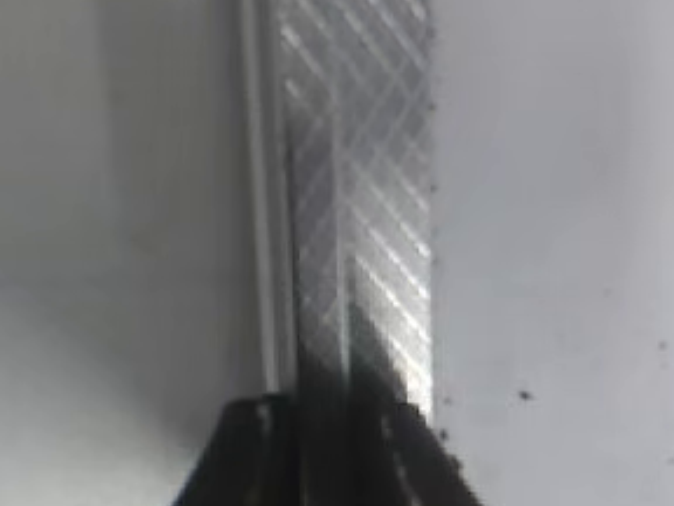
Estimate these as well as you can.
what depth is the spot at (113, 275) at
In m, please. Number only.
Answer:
0.116
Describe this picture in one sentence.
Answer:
A blurry close-up shows a shiny metal strip with a crisscross pattern running between pale grey surfaces, with dark gripper fingers at the bottom.
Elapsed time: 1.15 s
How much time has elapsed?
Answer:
The elapsed time is 1.15 s.
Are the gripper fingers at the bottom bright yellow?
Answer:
No, they are black.
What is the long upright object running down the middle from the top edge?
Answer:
It is a shiny silver strip with a crosshatched pattern.
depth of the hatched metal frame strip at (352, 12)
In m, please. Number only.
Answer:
0.108
